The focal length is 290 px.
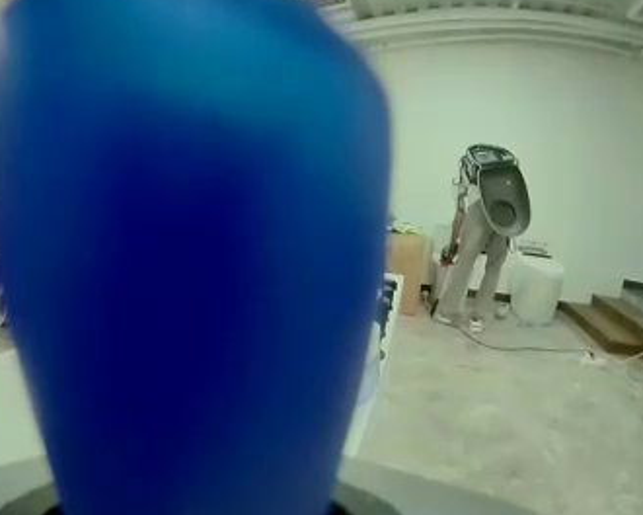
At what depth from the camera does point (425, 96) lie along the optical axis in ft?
9.284

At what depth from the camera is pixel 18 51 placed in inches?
2.05

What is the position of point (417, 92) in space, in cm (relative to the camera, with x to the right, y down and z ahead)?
(99.8, -155.9, 284.2)

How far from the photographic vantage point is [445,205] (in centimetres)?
298.5

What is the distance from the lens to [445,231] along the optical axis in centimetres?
281.7

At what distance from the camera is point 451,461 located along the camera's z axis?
94.2cm

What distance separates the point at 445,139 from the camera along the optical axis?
2865 millimetres

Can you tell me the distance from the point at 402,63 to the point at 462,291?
7.094 ft

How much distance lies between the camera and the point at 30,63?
0.172 feet

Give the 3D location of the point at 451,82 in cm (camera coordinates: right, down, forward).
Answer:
(130.3, -161.6, 274.1)

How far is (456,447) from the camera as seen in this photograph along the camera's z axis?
101.1cm

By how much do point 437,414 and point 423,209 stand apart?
2203 mm

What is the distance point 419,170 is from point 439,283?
1108 mm

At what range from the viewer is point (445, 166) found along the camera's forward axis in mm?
2920

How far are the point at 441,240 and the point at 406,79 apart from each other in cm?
155.6

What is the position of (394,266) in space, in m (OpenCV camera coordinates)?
(0.589, 0.065, 2.491)

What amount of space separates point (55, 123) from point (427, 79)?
3.389 metres
